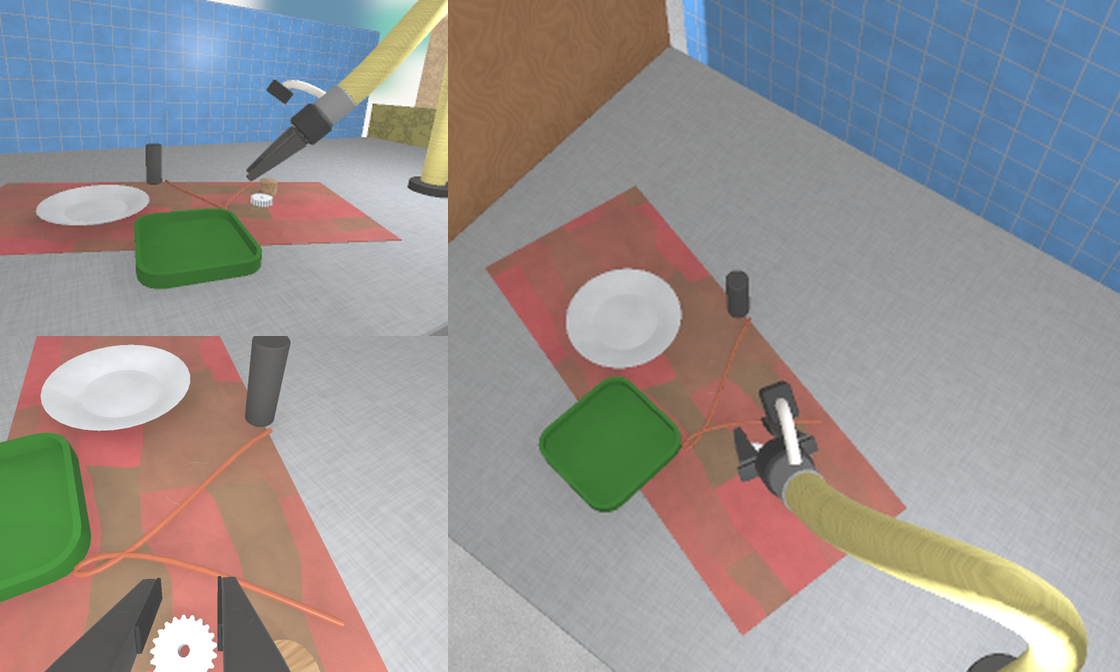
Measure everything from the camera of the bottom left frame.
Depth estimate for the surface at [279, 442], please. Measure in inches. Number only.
10.5
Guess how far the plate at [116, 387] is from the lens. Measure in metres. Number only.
0.307
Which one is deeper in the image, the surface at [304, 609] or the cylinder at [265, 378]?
cylinder at [265, 378]
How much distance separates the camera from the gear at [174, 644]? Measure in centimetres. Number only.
15.5
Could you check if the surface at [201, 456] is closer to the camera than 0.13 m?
no
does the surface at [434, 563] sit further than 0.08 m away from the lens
yes
